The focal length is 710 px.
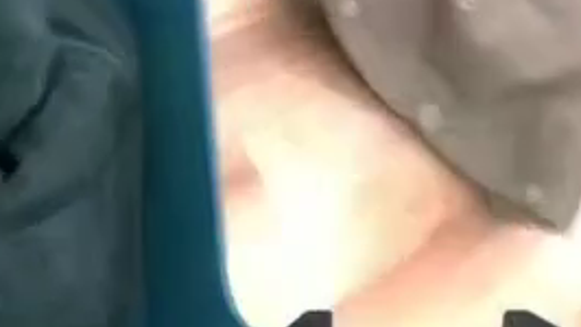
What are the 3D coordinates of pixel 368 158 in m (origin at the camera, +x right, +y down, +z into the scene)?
(0.041, -0.002, 0.367)

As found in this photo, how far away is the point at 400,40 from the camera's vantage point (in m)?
0.353

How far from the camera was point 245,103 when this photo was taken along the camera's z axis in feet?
1.129

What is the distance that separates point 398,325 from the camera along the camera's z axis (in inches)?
13.94

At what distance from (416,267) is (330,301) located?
0.177 feet

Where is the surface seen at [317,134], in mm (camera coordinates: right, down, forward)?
(14, -14, 358)

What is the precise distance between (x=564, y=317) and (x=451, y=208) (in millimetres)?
103

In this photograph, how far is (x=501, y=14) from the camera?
13.59 inches

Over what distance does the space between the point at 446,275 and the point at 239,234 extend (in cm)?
12.0

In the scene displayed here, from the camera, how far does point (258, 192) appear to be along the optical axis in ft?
1.108

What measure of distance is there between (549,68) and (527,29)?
23 millimetres

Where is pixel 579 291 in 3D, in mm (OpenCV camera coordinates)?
(177, 78, 412)

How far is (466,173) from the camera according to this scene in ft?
1.277

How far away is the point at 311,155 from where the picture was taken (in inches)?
13.90

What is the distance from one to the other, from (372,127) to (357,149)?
0.016 metres

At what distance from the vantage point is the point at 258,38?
1.165 feet

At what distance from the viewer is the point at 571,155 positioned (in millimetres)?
349
